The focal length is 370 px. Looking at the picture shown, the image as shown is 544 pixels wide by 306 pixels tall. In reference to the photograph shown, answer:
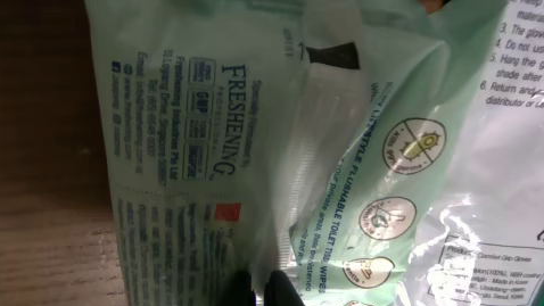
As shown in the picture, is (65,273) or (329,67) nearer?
(329,67)

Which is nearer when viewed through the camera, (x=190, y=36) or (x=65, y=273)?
(x=190, y=36)

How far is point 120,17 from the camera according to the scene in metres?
0.070

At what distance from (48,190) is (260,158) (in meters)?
0.053

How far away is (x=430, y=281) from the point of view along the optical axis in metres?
0.117

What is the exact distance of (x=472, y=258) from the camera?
0.379 ft

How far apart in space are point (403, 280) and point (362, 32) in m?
0.079

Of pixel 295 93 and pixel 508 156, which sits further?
pixel 508 156

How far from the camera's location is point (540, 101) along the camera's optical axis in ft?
0.332

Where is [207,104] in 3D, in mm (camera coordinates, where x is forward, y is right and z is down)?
(73, -13, -10)

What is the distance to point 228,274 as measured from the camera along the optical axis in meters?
0.089

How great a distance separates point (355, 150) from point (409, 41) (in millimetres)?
25

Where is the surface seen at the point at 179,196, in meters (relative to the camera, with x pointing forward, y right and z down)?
(0.079, -0.020, 0.009)

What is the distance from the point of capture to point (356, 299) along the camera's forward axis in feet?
0.340

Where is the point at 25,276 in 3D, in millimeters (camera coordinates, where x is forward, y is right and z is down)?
(94, -66, 33)

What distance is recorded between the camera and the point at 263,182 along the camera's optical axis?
0.269 ft

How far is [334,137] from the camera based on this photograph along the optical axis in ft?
0.269

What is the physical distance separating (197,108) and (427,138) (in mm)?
53

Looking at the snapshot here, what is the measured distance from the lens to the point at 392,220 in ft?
0.308

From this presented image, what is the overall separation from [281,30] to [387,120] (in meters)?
0.030

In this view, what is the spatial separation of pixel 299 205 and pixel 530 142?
2.72 inches
